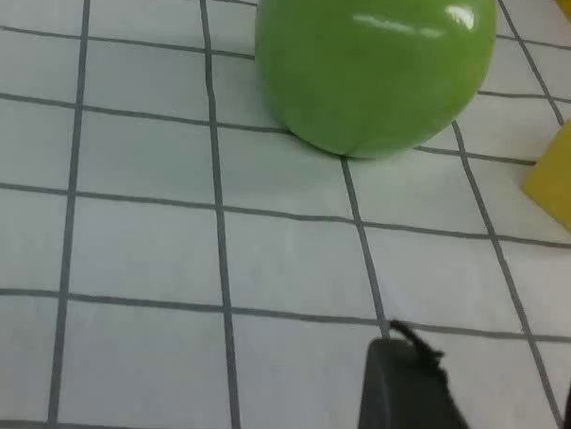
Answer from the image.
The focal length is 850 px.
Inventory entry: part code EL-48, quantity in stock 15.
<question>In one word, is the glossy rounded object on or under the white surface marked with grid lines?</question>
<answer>On</answer>
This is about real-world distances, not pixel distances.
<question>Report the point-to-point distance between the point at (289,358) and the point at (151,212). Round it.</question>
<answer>6 centimeters</answer>
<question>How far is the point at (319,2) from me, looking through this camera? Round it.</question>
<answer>27 centimeters</answer>
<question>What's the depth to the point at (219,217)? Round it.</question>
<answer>28 centimeters</answer>
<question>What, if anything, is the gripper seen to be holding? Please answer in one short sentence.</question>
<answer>The gripper is not seen to be holding anything.</answer>
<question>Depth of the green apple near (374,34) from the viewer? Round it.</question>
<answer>27 centimeters</answer>
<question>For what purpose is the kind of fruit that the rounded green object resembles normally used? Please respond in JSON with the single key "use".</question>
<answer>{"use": "eating"}</answer>
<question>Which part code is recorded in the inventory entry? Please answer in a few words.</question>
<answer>Part code EL-48</answer>
